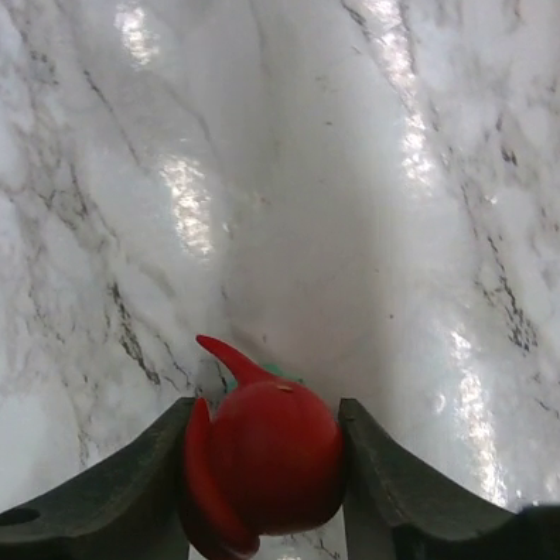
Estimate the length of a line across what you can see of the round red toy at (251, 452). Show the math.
Physical size ~ 3.6 cm
Edges: (186, 448), (342, 458)
Size in pixels = sqrt((342 - 186)**2 + (458 - 448)**2) = 156 px
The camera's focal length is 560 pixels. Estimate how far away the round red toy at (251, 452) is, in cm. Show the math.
Depth = focal length * physical size / size in pixels = 560 * 3.6 / 156 = 12.9 cm
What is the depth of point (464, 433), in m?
0.151
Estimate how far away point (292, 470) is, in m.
0.120
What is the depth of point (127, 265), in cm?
15.2
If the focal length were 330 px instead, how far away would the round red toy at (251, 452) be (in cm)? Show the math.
Depth = focal length * physical size / size in pixels = 330 * 3.6 / 156 = 7.6 cm
